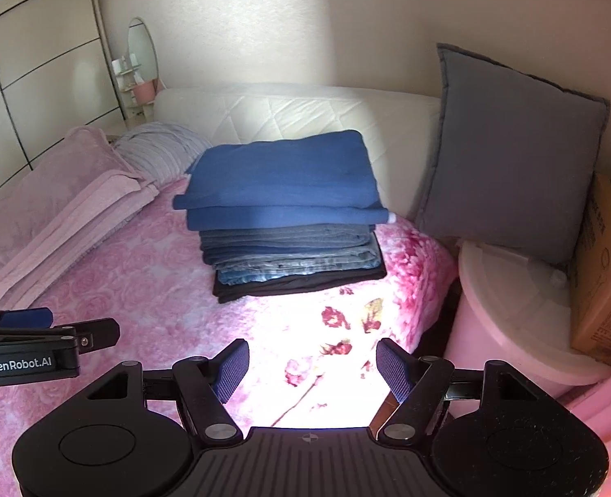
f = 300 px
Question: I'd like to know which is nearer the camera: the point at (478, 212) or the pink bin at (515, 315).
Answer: the pink bin at (515, 315)

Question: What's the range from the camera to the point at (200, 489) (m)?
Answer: about 0.038 m

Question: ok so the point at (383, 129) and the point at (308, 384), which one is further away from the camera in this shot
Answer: the point at (383, 129)

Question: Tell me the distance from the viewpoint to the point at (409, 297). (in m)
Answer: about 0.592 m

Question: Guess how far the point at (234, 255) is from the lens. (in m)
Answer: about 0.550 m

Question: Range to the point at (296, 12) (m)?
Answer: about 0.764 m

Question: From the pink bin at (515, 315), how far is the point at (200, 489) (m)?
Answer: about 0.572 m

